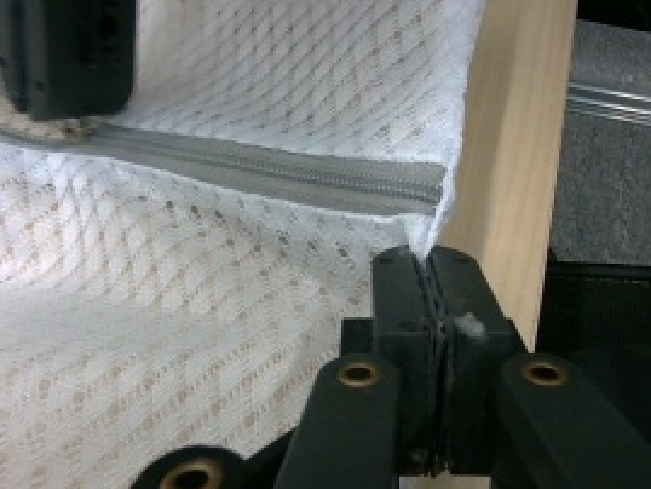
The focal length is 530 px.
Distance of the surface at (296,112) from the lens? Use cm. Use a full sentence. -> The depth of the surface at (296,112) is 15.7 cm.
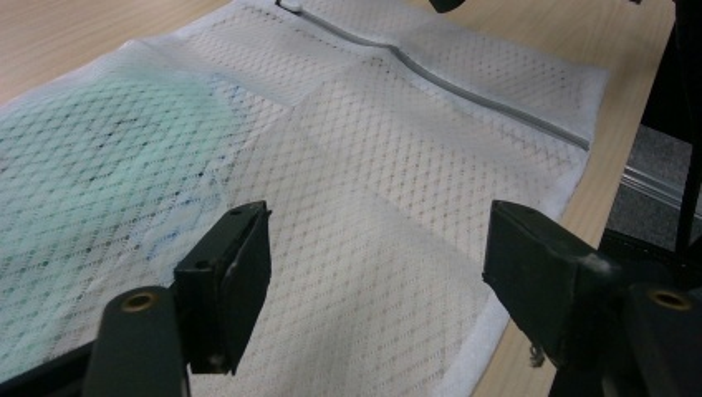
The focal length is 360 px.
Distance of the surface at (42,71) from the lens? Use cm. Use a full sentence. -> The depth of the surface at (42,71) is 23.5 cm.
